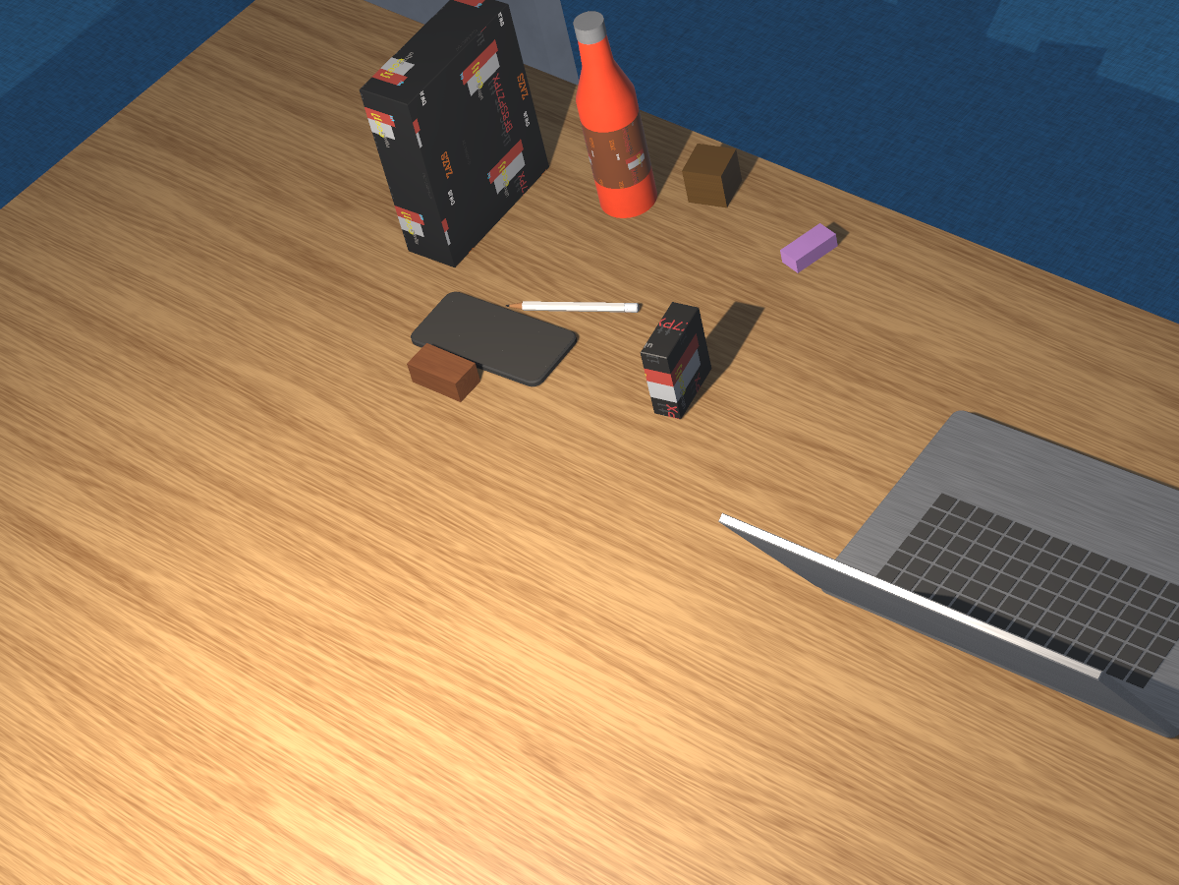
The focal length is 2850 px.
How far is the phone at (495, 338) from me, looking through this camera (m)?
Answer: About 2.81 meters.
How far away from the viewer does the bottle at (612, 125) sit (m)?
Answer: About 2.82 meters.
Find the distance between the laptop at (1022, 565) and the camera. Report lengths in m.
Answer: About 2.48 meters.
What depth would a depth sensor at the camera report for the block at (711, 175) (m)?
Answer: About 2.87 meters.
